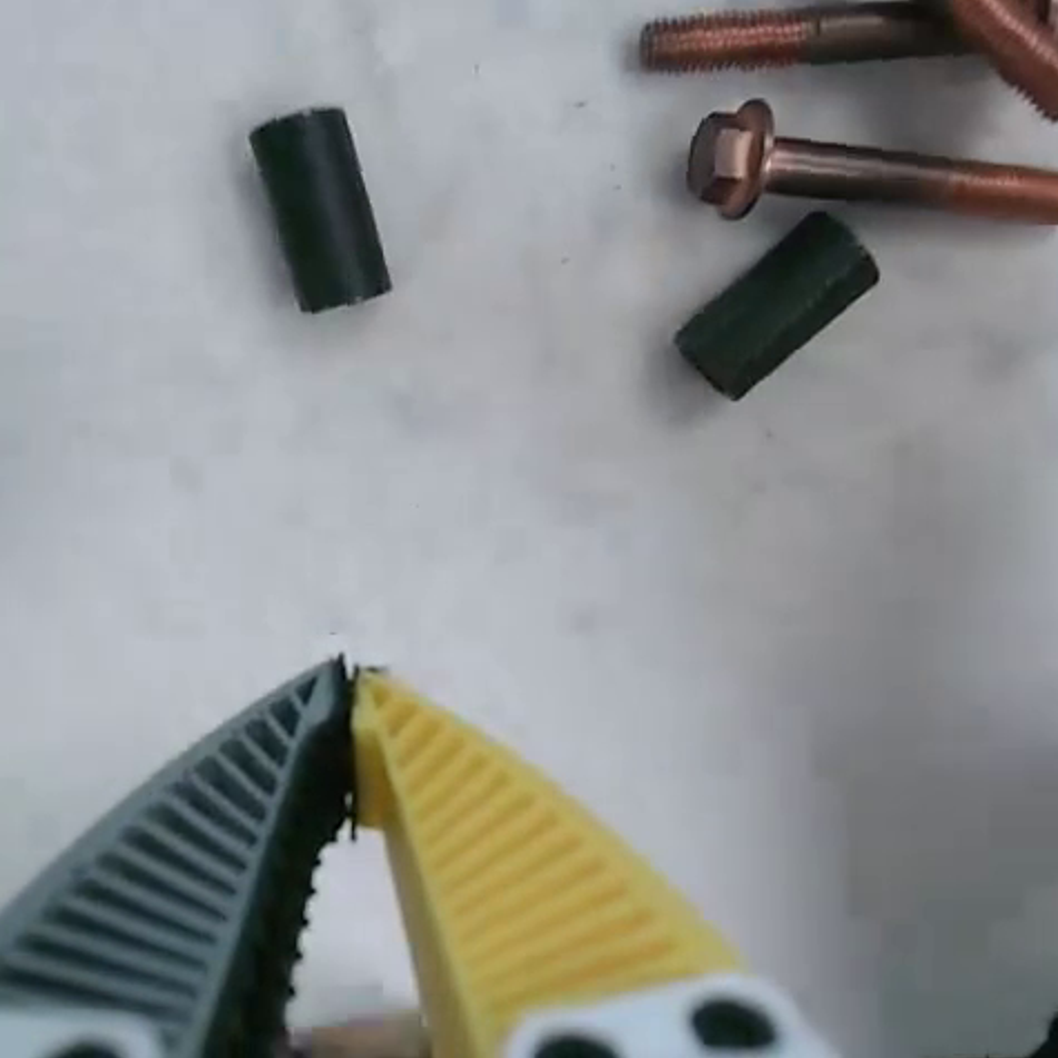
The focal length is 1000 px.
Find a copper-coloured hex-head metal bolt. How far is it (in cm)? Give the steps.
Position in the image: (738, 161)
Edge pixels: (689, 158), (1019, 165)
Size in pixels = √((1019 − 689)² + (165 − 158)²) = 330 px
Actual size ≈ 6.2 cm
Distance from the camera = focal length × actual size ÷ size in pixels = 1000 × 6.2 ÷ 330 = 18.8 cm
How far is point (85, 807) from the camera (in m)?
0.223
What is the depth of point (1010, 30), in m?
0.170
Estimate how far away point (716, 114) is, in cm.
18.6
